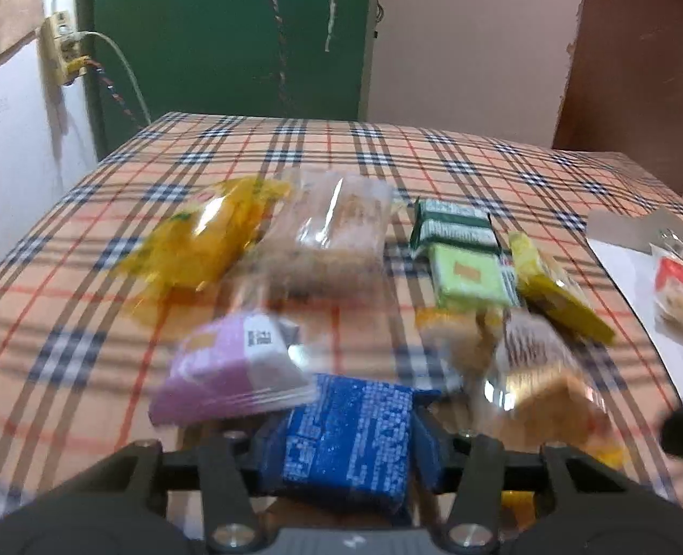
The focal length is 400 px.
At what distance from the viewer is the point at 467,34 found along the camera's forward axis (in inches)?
50.77

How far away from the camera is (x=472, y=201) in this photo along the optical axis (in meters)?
0.360

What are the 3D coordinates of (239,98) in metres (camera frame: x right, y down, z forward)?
(-0.199, -0.354, 0.716)

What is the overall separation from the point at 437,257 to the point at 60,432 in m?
0.227

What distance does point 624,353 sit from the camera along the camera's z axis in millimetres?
206

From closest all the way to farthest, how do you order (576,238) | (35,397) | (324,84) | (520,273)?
(35,397)
(520,273)
(576,238)
(324,84)

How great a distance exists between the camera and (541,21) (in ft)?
3.996

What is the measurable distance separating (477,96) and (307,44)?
1048mm

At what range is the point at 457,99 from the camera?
1.462 m

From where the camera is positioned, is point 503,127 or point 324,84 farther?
point 503,127

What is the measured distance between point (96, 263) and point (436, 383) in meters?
0.231

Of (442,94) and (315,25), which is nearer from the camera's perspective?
(315,25)

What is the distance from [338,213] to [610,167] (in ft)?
1.821

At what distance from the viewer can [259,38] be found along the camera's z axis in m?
0.646

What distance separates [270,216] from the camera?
23.3 centimetres

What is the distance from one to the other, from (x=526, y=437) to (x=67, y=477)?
7.34 inches

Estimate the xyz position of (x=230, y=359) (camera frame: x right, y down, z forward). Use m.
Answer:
(-0.037, 0.027, 0.129)

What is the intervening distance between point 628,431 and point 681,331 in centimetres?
13.1

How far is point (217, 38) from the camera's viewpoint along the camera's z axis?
645mm

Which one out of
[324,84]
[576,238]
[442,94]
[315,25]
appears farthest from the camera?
[442,94]

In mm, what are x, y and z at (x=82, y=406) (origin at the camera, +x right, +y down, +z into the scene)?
(-124, 57, 155)

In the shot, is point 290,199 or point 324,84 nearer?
point 290,199

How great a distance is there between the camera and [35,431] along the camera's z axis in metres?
0.137
